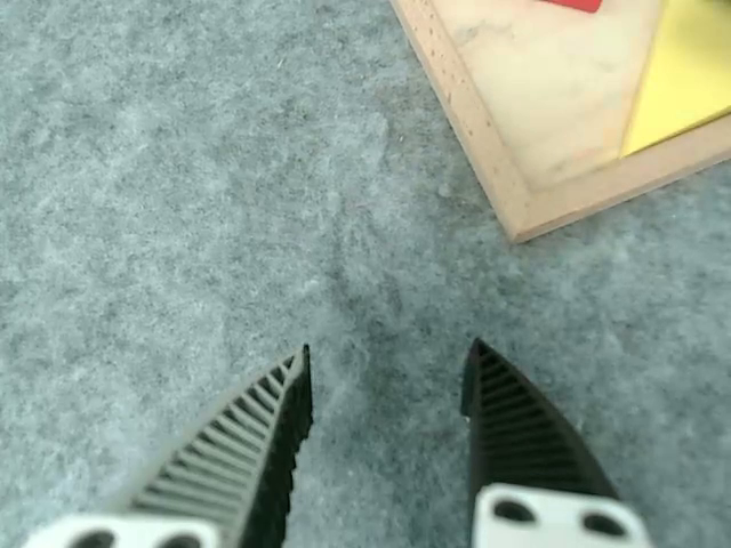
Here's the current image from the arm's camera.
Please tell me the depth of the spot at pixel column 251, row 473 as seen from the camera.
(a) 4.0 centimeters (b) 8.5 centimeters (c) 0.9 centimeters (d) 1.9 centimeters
(b)
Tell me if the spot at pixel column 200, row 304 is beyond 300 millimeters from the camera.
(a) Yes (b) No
(b)
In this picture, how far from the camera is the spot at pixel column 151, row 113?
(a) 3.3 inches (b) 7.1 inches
(b)
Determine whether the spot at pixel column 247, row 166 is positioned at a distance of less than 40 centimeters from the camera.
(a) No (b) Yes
(b)
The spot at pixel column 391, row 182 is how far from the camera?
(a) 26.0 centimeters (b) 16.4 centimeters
(b)
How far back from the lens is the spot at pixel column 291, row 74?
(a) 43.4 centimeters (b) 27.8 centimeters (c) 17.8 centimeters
(c)
